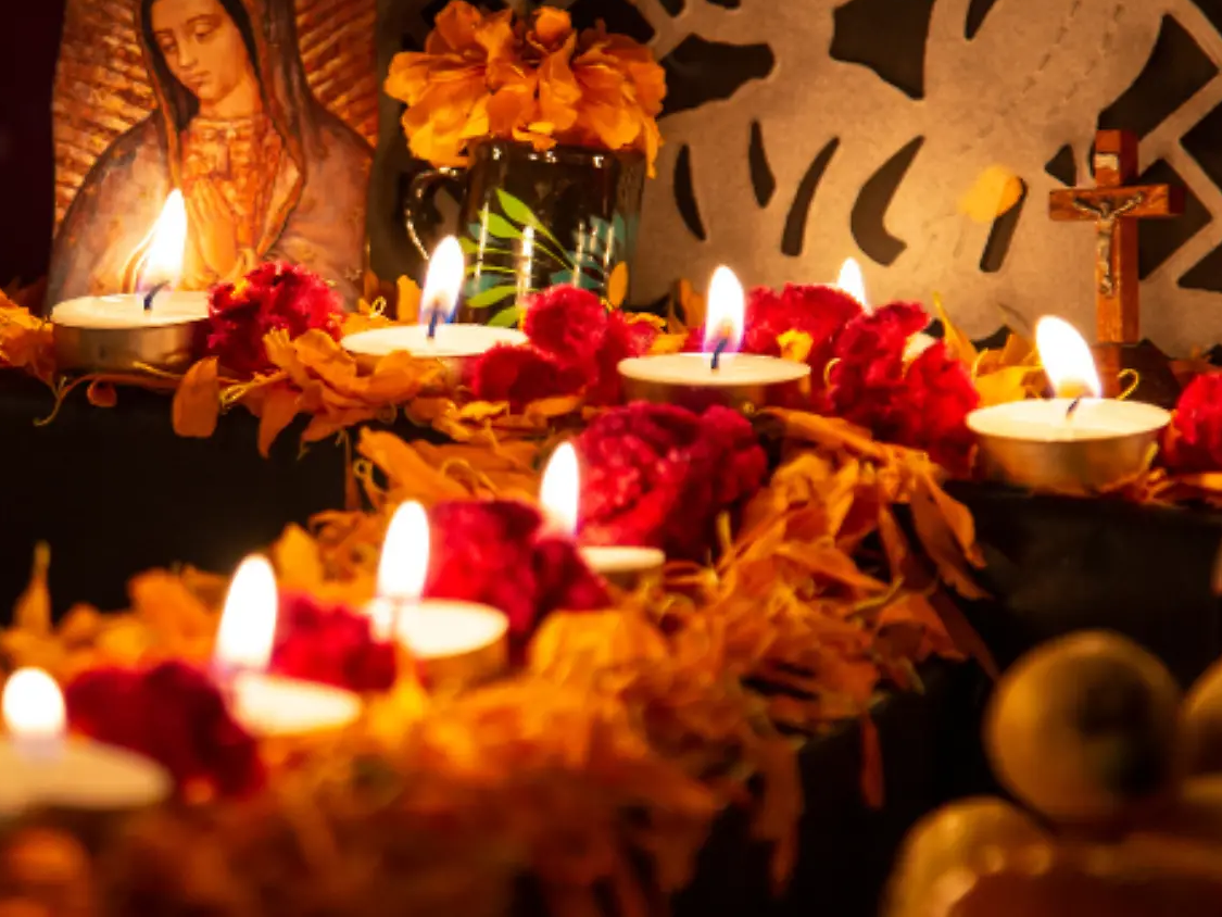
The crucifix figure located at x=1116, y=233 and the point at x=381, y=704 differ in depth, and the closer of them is the point at x=381, y=704.
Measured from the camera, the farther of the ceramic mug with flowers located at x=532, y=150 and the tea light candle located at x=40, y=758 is the ceramic mug with flowers.
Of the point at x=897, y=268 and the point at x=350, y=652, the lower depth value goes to the point at x=350, y=652.
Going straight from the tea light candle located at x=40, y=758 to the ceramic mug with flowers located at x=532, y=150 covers 33.2 centimeters.
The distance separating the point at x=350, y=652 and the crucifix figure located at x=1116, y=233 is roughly 29.3 centimeters.
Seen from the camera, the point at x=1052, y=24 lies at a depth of 74.6 centimeters.
